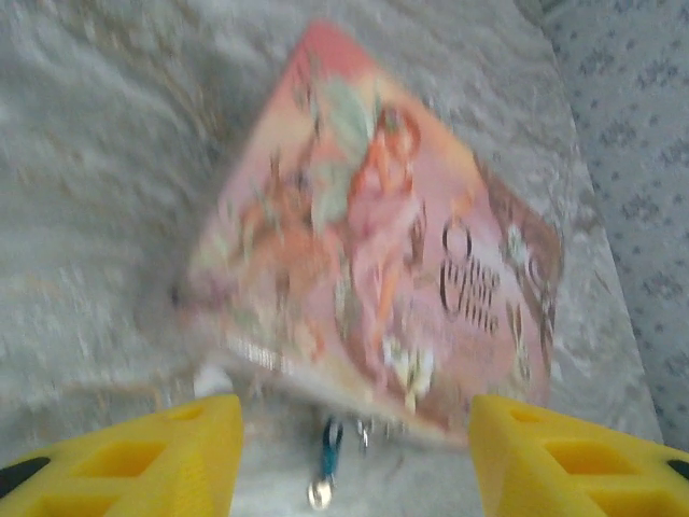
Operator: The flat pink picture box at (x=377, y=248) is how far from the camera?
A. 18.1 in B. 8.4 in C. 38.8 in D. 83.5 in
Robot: B
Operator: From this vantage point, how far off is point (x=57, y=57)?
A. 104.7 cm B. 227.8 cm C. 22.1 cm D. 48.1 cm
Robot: C
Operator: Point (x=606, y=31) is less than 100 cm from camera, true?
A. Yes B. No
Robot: A
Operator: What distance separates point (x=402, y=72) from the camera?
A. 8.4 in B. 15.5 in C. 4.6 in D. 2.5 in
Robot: B
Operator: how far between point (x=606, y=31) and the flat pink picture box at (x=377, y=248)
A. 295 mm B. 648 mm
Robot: B
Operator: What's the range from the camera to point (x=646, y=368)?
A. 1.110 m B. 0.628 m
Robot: B
